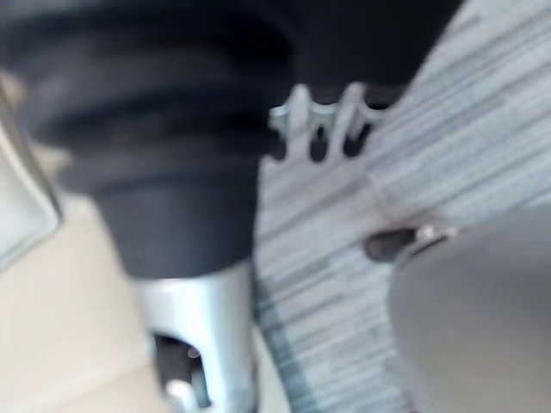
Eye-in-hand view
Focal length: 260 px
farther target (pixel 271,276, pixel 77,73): pixel 271,276
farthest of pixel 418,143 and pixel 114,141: pixel 418,143
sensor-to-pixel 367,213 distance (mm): 528
